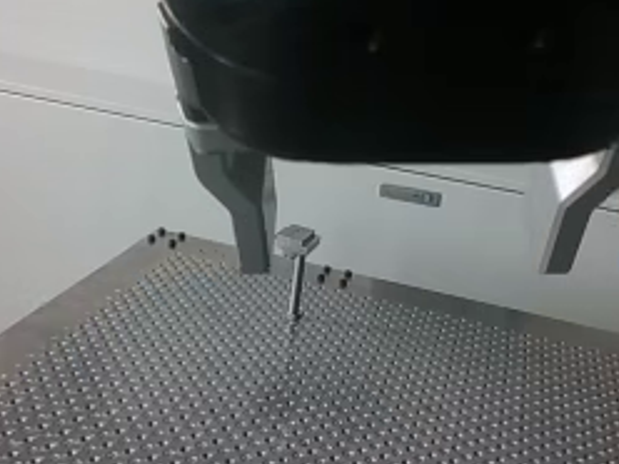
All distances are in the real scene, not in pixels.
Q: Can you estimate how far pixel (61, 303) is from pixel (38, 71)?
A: I'd say 106.2 centimeters.
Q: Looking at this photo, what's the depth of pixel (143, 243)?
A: Roughly 103.1 centimeters.
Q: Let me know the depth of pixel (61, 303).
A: I'd say 85.1 centimeters.
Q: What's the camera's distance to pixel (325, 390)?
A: The camera is 75.0 centimeters from pixel (325, 390).
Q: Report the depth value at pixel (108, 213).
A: Close to 164.1 centimeters.
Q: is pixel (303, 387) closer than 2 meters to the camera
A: yes
